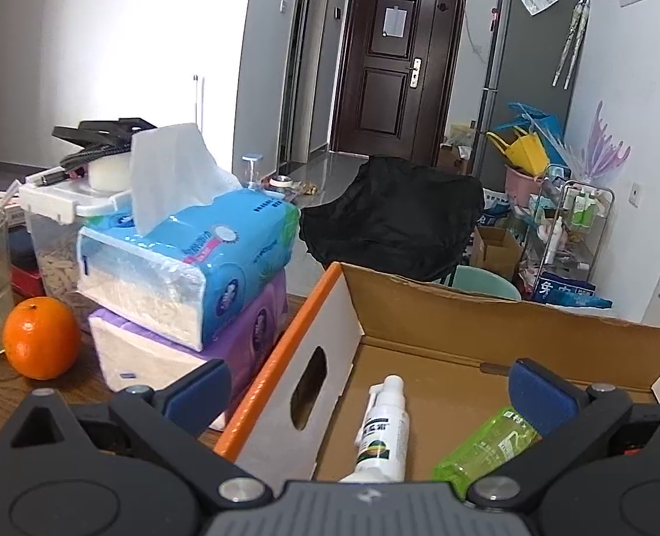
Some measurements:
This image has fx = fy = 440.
(1) i need the depth for the spot at pixel (146, 428)
(Unit: cm)
Solution: 7.8 cm
(2) What's the range from the camera to the spot at pixel (460, 340)? (Unit: cm)
Solution: 34.0 cm
(3) What's the straight distance from the spot at pixel (460, 340) over to the spot at pixel (168, 406)? (Unit: cm)
Solution: 28.2 cm
